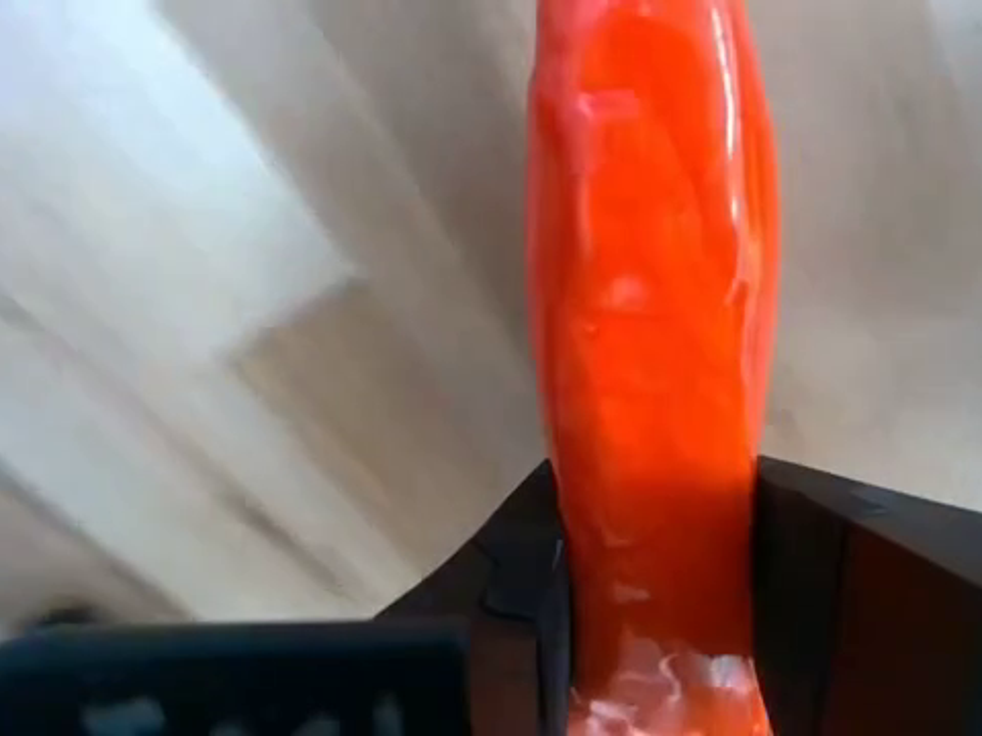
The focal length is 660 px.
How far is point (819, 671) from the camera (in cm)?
6.3
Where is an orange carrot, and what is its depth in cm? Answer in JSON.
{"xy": [645, 266], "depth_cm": 7.1}
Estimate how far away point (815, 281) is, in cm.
10.6
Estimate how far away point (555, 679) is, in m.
0.07
